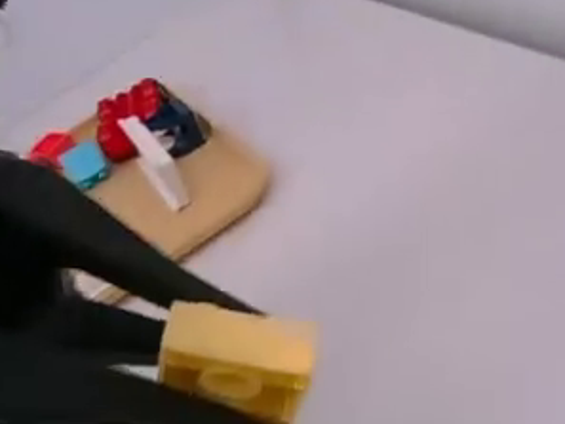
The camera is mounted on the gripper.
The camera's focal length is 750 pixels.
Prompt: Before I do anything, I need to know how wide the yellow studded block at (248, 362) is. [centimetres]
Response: 2.0 centimetres

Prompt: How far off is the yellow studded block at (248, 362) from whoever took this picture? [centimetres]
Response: 15.5 centimetres

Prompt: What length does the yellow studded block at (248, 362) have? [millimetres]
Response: 32 millimetres

